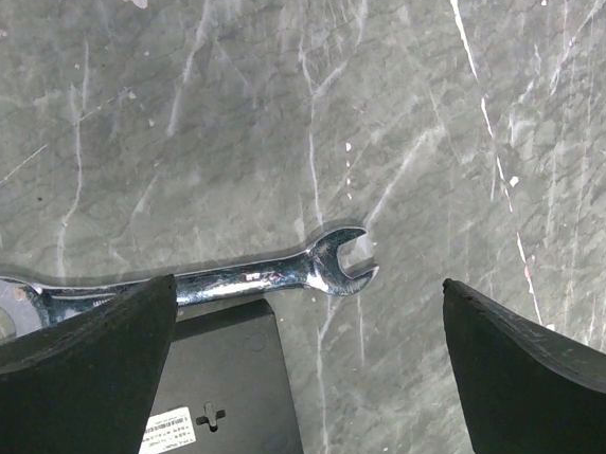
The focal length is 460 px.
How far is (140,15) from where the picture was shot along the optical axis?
236 mm

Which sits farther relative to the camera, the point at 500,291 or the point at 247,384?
the point at 500,291

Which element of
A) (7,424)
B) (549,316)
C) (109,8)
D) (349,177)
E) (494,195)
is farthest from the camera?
(549,316)

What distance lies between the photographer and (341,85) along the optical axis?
0.887ft

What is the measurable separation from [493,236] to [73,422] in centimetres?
29.0

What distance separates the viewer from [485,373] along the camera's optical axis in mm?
106

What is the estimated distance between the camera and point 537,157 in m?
0.318

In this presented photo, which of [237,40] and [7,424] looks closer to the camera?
[7,424]

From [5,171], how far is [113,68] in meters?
0.073

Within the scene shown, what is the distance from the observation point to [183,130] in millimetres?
249

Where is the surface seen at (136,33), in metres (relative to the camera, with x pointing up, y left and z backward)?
(0.098, 0.084, -0.237)

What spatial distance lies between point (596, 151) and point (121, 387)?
36.0 centimetres

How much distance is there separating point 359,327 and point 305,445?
85 millimetres

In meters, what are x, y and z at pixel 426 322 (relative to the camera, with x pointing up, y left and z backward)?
(-0.066, -0.085, -0.309)

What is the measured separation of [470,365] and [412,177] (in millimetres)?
190

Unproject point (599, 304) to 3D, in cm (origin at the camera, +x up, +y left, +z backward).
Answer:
(-6.3, -24.0, -35.5)

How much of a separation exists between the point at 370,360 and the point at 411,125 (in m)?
0.156

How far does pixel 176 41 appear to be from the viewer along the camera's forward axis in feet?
0.795

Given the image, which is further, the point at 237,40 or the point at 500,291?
the point at 500,291

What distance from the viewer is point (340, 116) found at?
0.273 metres

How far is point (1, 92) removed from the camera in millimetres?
224

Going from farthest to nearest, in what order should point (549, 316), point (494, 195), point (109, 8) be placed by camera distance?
point (549, 316) > point (494, 195) > point (109, 8)

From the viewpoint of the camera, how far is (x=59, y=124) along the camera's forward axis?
0.233 m
